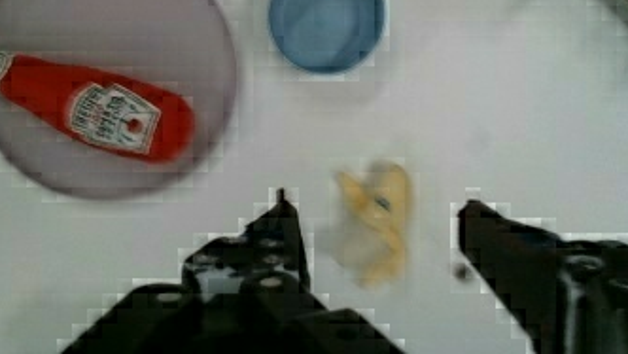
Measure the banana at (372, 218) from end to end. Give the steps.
True size ≈ 12.0 cm
Opposite edges: (370, 287), (374, 164)
Size in the image = √((374 - 370)² + (287 - 164)²) = 123 px
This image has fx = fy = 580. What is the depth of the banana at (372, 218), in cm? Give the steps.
Distance = focal length × true size / size in the image = 580 × 12.0 / 123 = 56.6 cm
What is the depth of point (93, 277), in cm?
56.9
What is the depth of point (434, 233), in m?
0.571
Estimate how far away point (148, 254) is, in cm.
56.9
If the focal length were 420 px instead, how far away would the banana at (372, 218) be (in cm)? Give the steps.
Distance = focal length × true size / size in the image = 420 × 12.0 / 123 = 41.0 cm
